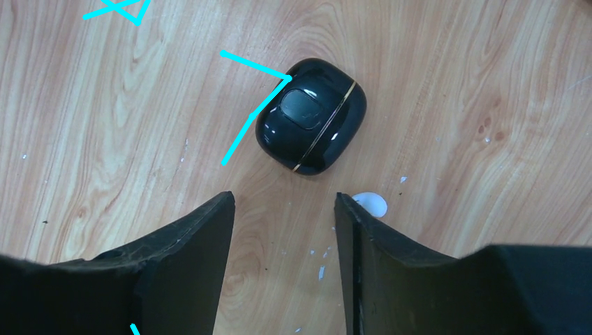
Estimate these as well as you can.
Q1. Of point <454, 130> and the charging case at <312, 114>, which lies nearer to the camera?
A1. The charging case at <312, 114>

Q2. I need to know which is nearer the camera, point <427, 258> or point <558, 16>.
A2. Point <427, 258>

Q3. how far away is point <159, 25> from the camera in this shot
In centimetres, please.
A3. 15.3 cm

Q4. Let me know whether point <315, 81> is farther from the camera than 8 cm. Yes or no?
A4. Yes

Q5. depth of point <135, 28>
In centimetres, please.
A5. 15.3 cm

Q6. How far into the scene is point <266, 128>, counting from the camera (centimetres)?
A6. 13.9 cm

